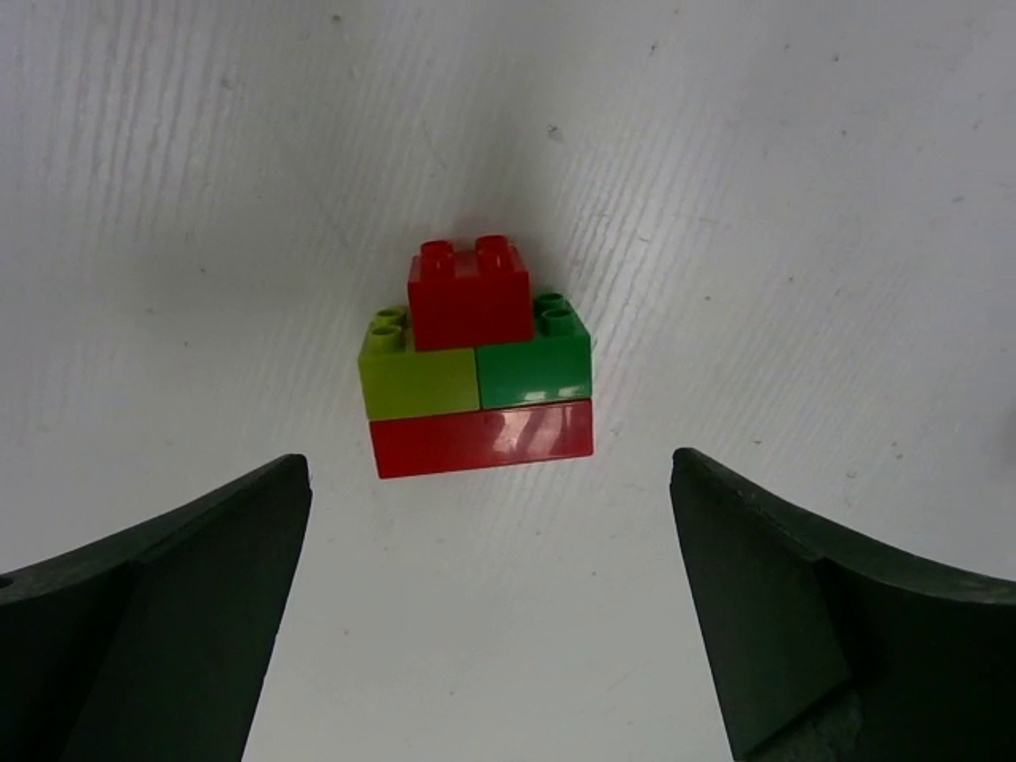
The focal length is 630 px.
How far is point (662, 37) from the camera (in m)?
0.172
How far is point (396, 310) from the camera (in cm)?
19.1
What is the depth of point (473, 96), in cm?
17.4
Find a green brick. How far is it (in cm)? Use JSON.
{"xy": [407, 381], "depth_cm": 17.0}
